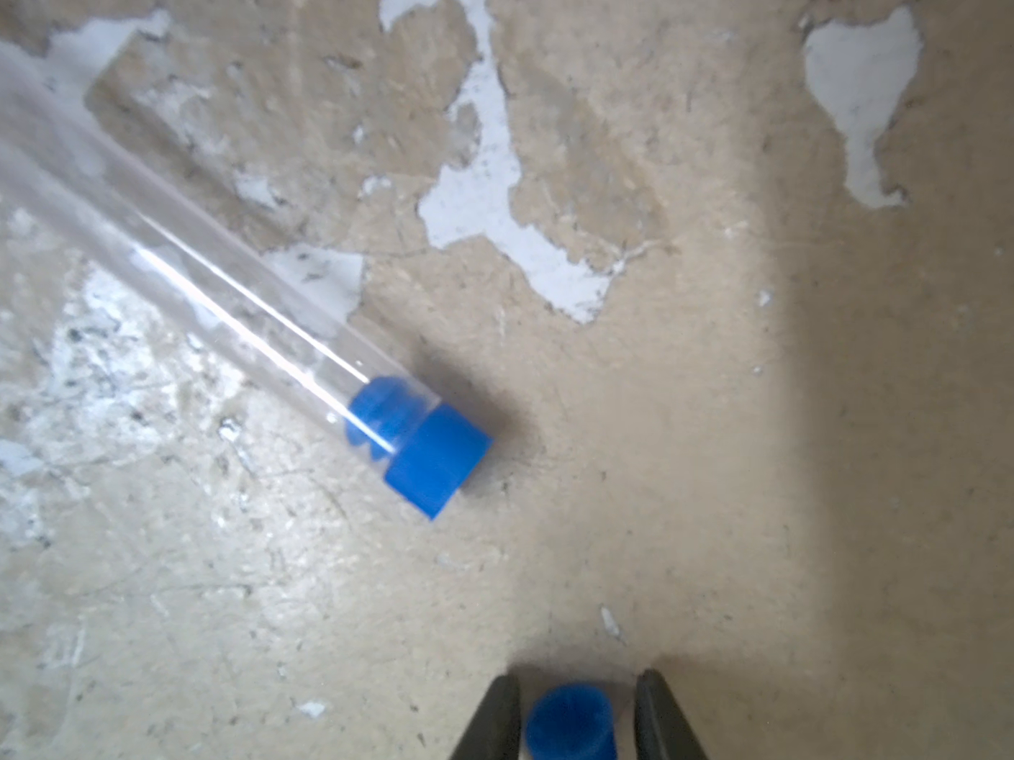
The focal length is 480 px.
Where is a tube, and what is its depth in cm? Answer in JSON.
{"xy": [192, 276], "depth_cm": 7.9}
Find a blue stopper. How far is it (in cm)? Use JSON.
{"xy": [571, 740], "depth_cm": 9.1}
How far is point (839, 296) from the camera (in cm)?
8.9
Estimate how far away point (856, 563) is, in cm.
9.9
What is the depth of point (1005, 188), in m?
0.09
